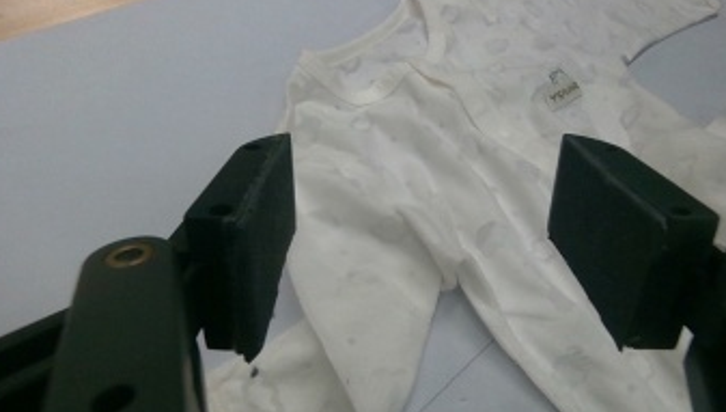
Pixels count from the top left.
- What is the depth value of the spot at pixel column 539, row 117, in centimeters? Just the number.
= 27.3
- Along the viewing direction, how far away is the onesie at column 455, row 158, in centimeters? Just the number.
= 24.9
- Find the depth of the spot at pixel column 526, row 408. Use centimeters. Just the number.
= 18.3
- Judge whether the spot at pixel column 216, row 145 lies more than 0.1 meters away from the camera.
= yes
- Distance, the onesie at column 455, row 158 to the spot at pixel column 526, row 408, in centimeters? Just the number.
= 12.7
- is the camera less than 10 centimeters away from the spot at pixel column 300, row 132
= no
